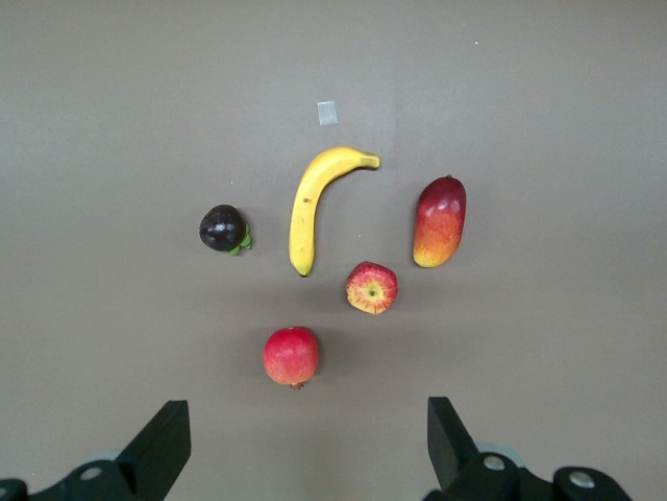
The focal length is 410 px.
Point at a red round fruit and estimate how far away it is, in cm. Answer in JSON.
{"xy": [290, 349], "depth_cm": 53.8}
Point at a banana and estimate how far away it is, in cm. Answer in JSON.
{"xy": [335, 162], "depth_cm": 52.4}
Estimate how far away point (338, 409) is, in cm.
61.2
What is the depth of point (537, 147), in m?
0.54
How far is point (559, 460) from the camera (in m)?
0.61
